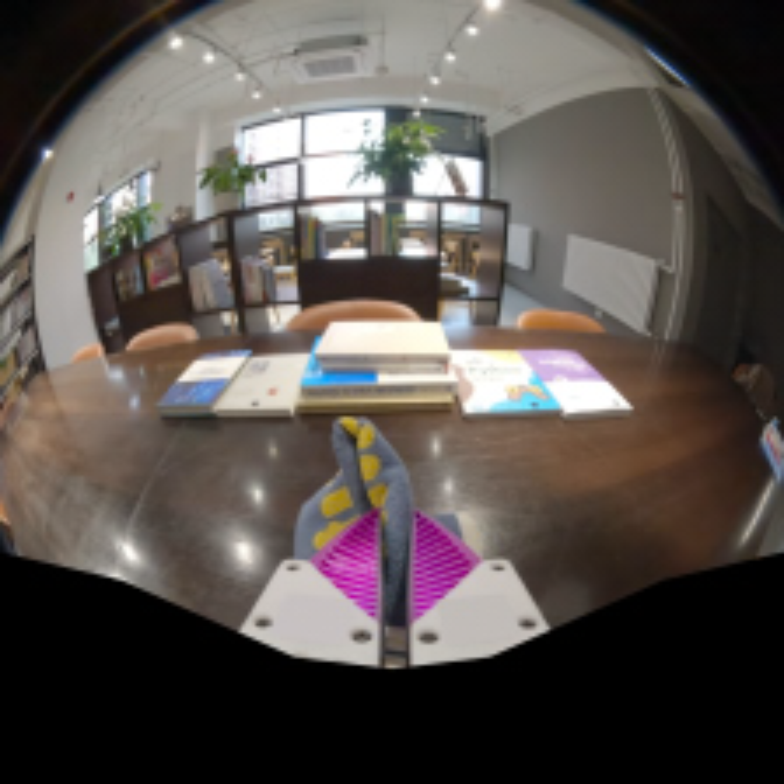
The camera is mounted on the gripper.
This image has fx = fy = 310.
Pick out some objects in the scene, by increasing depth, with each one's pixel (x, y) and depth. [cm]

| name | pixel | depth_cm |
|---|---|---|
| blue book | [316, 379] | 49.4 |
| beige book | [379, 404] | 49.7 |
| white book | [414, 348] | 52.1 |
| blue book | [201, 386] | 52.3 |
| purple book | [582, 393] | 52.5 |
| white book | [267, 386] | 54.3 |
| orange chair | [166, 334] | 85.6 |
| orange chair | [313, 320] | 87.0 |
| orange chair | [540, 316] | 89.9 |
| green potted plant | [404, 148] | 119.1 |
| green potted plant | [229, 176] | 133.1 |
| dark wooden bookshelf | [320, 253] | 148.9 |
| white radiator | [621, 281] | 210.7 |

